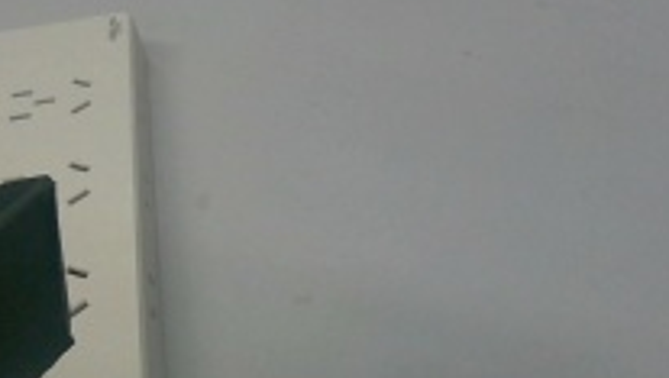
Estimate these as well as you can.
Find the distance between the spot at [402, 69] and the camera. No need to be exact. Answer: The depth is 31 centimetres.
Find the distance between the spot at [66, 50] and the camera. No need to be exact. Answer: The depth is 29 centimetres.
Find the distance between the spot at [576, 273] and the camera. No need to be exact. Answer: The depth is 25 centimetres.
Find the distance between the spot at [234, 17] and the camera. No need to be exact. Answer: The depth is 34 centimetres.
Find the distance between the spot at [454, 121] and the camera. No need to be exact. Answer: The depth is 29 centimetres.
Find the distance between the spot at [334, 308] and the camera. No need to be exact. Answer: The depth is 24 centimetres.
